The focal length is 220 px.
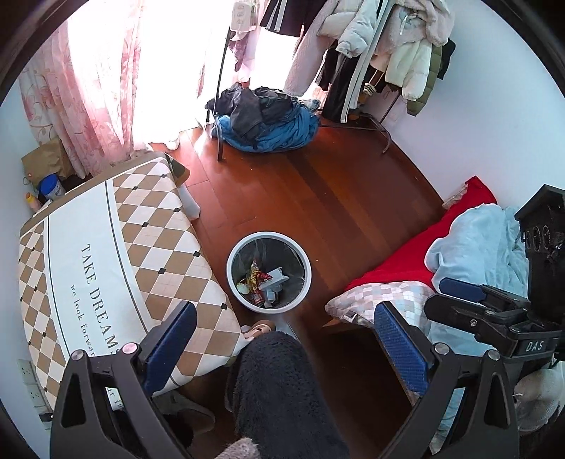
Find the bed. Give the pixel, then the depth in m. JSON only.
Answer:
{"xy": [398, 271], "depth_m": 0.610}

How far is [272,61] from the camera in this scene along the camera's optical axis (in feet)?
3.299

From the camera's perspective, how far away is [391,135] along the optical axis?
1.664 metres

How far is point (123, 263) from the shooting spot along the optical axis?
361mm

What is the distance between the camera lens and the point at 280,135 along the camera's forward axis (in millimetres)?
1088

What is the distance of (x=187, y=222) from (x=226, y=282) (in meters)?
0.445

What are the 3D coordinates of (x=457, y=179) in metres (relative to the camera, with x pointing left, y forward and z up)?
(-1.406, 1.289, 0.487)

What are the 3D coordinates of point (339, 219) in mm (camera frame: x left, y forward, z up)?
(-298, 1130, 105)

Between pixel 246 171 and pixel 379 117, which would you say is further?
pixel 379 117

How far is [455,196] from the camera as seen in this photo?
4.262ft

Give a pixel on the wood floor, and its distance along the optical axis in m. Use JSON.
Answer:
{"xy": [335, 197], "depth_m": 1.199}

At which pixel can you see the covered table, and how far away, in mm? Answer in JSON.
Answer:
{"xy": [106, 254], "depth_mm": 355}

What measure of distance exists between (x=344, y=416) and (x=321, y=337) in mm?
400

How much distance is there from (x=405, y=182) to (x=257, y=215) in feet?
4.118

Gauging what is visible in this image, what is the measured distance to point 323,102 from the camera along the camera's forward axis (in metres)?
1.217

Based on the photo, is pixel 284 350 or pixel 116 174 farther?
pixel 116 174

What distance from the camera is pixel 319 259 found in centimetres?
99.5

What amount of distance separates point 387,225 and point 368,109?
119.3cm

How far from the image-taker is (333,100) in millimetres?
1014

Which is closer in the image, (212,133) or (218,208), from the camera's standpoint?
(218,208)
